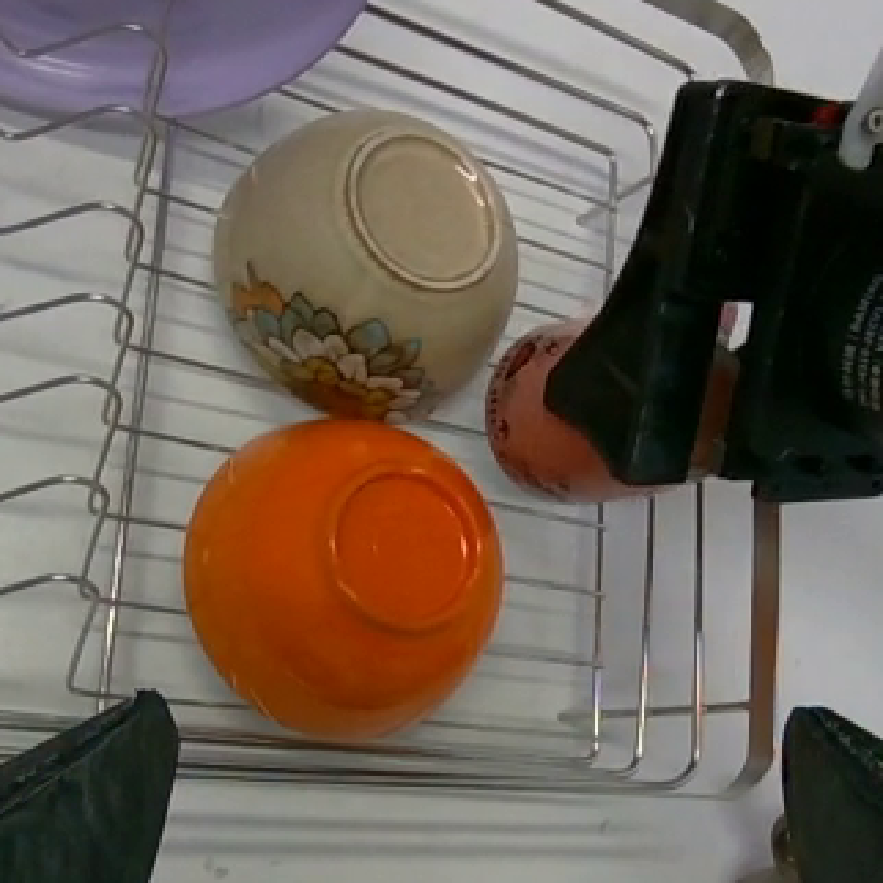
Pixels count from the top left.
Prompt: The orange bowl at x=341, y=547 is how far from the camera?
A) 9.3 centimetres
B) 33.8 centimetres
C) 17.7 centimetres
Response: B

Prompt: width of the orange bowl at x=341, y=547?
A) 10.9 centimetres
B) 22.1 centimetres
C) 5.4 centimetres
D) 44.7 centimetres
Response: A

